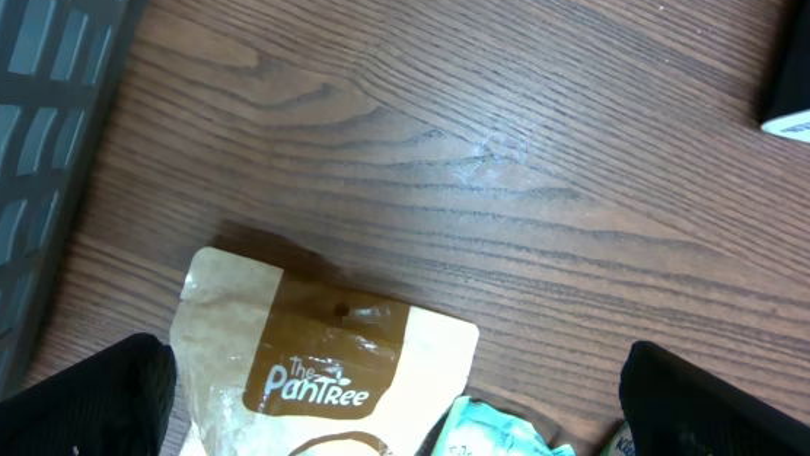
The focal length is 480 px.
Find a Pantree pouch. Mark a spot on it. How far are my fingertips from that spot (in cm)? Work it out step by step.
Where the fingertips would meet: at (388, 362), depth ≈ 9.5 cm
Pantree pouch: at (324, 367), depth ≈ 22.8 cm
Ahead = object depth - fingertip depth = 22.8 - 9.5 = 13.3 cm
Right of the fingertips ≈ -3.2 cm
Down from the fingertips ≈ 5.0 cm
Total distance = √(ahead² + right² + down²) = √(13.3² + (-3.2)² + 5.0²) = 14.6 cm
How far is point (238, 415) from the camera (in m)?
0.218
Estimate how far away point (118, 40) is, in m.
0.203
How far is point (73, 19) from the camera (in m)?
0.164
